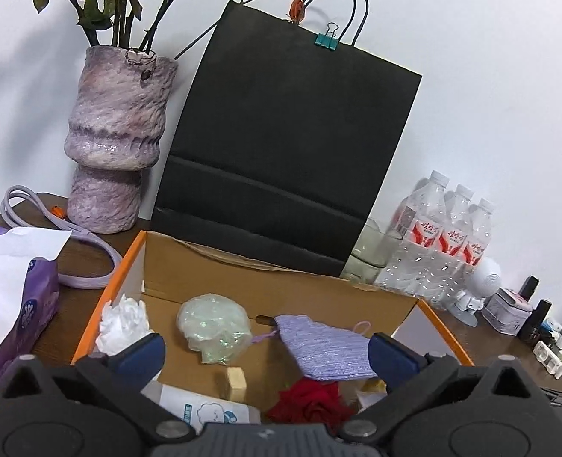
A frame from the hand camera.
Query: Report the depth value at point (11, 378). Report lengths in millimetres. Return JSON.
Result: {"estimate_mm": 57}
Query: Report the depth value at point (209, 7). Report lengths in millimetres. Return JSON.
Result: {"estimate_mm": 380}
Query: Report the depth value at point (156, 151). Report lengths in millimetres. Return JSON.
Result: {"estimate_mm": 393}
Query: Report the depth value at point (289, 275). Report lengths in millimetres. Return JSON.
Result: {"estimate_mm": 322}
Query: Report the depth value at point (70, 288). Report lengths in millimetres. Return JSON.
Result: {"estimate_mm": 267}
